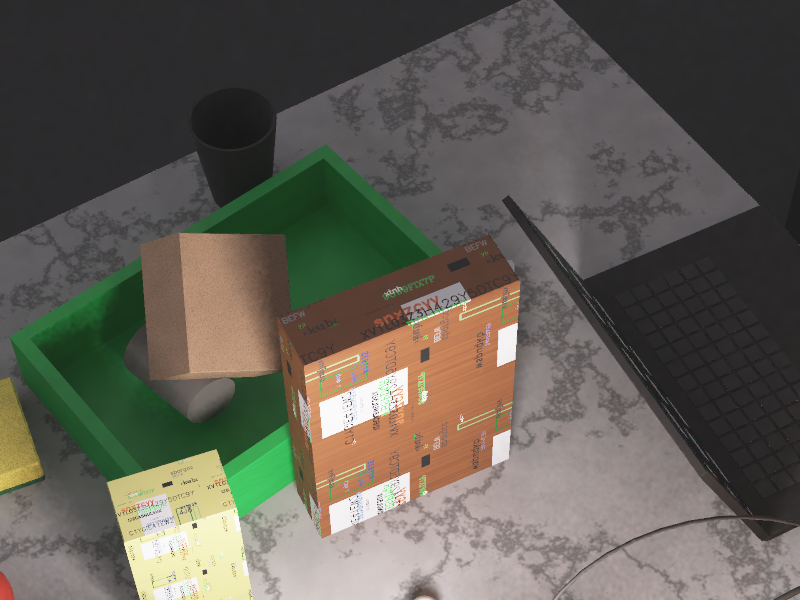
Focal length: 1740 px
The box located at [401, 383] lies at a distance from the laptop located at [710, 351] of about 39 centimeters.
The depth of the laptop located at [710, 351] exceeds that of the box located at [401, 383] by 24 centimeters.
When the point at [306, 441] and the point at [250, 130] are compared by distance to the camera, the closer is the point at [306, 441].
